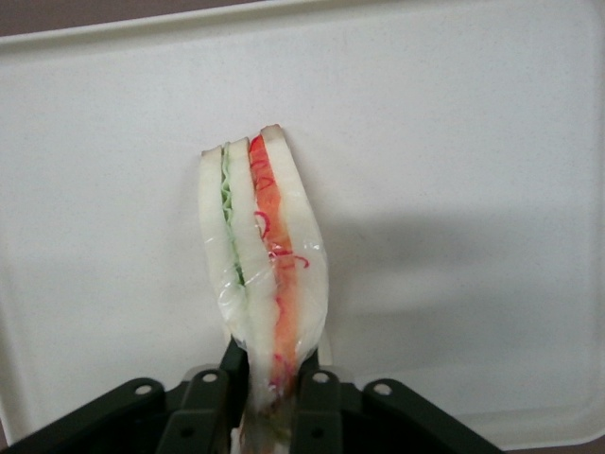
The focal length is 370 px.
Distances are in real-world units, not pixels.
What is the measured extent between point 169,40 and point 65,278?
15.1 centimetres

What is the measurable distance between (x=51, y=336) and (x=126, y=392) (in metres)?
0.159

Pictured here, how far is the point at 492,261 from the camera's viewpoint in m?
0.212

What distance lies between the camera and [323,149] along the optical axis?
204 millimetres

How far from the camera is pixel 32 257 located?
0.715ft

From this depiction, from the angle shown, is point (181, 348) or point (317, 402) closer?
point (317, 402)

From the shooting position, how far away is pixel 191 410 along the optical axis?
0.314 feet

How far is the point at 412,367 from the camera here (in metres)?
0.224

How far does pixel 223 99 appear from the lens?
7.90 inches

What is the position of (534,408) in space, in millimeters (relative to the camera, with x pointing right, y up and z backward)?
(142, -109, -226)

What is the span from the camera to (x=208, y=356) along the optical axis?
0.226m

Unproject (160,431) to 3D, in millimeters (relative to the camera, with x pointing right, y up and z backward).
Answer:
(-42, -57, -104)

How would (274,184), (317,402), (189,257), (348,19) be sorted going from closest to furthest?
(317,402), (274,184), (348,19), (189,257)

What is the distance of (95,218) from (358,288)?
16.0 cm

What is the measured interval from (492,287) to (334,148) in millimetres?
123

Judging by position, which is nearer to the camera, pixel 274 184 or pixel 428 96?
pixel 274 184

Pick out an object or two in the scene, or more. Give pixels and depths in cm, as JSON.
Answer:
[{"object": "tray", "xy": [473, 189], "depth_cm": 20.5}, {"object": "sandwich", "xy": [266, 246], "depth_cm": 15.2}]

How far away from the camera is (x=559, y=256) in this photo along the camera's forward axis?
0.210 m
